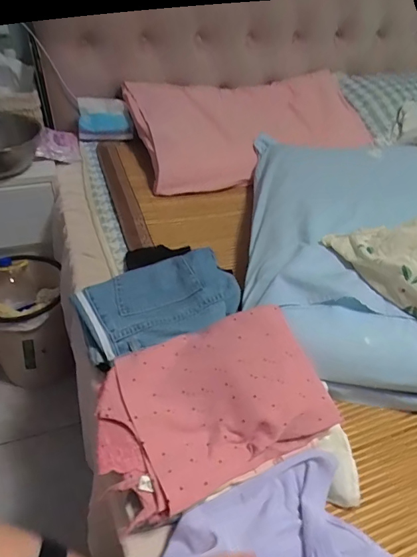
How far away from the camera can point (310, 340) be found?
0.600 meters

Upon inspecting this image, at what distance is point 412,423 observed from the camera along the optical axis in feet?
1.971

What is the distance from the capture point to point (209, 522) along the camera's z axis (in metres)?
0.442

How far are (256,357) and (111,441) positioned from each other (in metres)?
0.196

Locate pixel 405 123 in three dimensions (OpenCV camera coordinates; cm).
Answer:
(54.1, -42.6, 113.7)

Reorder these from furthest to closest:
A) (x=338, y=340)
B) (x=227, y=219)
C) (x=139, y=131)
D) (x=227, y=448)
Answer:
(x=139, y=131)
(x=227, y=219)
(x=338, y=340)
(x=227, y=448)

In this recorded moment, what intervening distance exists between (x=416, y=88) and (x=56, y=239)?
3.740ft

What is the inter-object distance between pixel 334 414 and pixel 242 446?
118mm

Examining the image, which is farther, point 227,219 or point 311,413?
point 227,219

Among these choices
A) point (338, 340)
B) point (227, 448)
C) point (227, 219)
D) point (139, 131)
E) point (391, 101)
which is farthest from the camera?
point (391, 101)

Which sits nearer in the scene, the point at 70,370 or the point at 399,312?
the point at 399,312

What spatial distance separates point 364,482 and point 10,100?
108.5cm

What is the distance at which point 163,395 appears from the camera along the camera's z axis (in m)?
0.507

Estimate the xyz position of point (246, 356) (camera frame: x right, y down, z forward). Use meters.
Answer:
(0.047, 0.097, 0.515)

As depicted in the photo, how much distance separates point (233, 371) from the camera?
0.505 meters

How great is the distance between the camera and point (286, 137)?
107.4 cm

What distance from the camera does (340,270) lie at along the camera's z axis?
0.657 metres

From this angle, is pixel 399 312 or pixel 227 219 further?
pixel 227 219

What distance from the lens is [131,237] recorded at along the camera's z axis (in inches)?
33.47

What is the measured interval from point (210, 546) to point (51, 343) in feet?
2.411

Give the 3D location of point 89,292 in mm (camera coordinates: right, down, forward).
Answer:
(-186, 21, 647)

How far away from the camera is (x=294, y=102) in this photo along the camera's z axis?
1.184 metres

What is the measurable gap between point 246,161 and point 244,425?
73.1 centimetres
